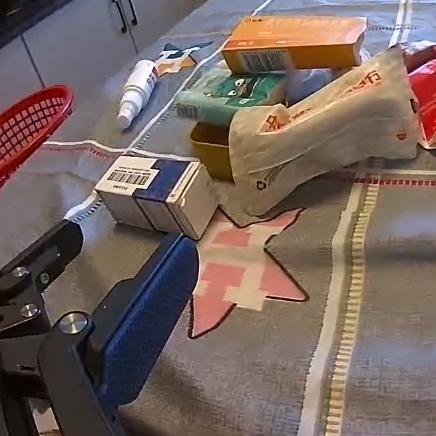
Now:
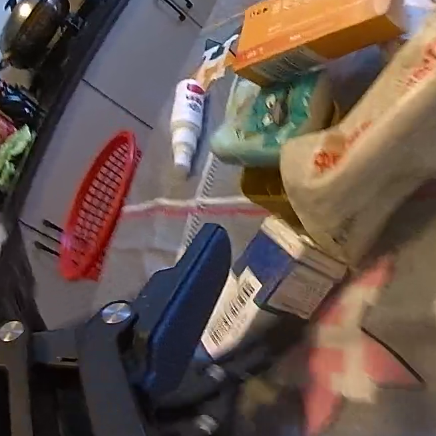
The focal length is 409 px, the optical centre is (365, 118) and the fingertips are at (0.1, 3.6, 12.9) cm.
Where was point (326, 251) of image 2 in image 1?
[241, 199]
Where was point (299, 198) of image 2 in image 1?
[243, 145]
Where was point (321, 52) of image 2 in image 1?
[293, 59]
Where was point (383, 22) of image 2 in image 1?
[347, 50]
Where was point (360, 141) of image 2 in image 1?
[303, 118]
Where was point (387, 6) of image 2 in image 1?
[354, 41]
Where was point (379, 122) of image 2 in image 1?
[320, 109]
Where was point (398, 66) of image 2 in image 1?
[342, 82]
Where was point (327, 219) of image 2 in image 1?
[259, 165]
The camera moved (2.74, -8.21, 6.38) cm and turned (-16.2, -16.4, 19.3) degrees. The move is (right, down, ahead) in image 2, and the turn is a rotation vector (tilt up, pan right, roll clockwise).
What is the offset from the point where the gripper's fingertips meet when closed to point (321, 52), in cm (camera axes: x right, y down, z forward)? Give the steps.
In image 1: (293, 59)
Lens distortion: small
Without the rotation = (293, 59) rotated by (16.2, 16.4, -19.3) degrees = (372, -54)
Shift in y = -54 - 52 = -106 px
Pixels from centre = -54 - 118 = -172 px
Depth = (focal length * move down - pixels from centre * move ahead) / shift = (409 * (-8.21) - (-172) * 6.38) / (-106) = (-3357.89 - (-1097.36)) / (-106) = -2260.53 / (-106) = 21.3 cm
Right of the camera = (x - centre x) * depth / focal length = (321 - 365) * 21.3 / 409 = -2.3 cm
Down from the camera = (y - centre y) * depth / focal length = (52 - 118) * 21.3 / 409 = -3.4 cm
Offset = (right, down, depth) - fingertips = (-2.3, -3.4, 21.3) - (0.1, 3.6, 12.9) = (-2.4, -7.0, 8.4) cm
Between the fingers? no
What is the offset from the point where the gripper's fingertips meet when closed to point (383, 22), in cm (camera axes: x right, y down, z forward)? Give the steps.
In image 1: (347, 50)
Lens distortion: small
Without the rotation = (347, 50) rotated by (16.2, 16.4, -19.3) degrees = (423, -89)
Shift in y = -89 - 22 = -111 px
Pixels from centre = -89 - 118 = -207 px
Depth = (focal length * move down - pixels from centre * move ahead) / shift = (409 * (-8.21) - (-207) * 6.38) / (-111) = (-3357.89 - (-1320.66)) / (-111) = -2037.23 / (-111) = 18.4 cm
Right of the camera = (x - centre x) * depth / focal length = (383 - 365) * 18.4 / 409 = 0.8 cm
Down from the camera = (y - centre y) * depth / focal length = (22 - 118) * 18.4 / 409 = -4.3 cm
Offset = (right, down, depth) - fingertips = (0.8, -4.3, 18.4) - (0.1, 3.6, 12.9) = (0.7, -7.9, 5.5) cm
Between the fingers? no
